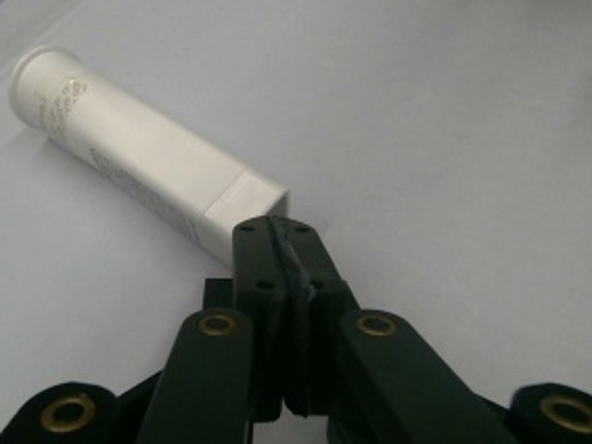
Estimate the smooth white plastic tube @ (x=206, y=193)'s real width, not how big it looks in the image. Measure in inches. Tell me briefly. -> About 0.9in.
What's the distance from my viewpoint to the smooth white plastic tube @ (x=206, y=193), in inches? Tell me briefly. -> Maybe 4.4in.
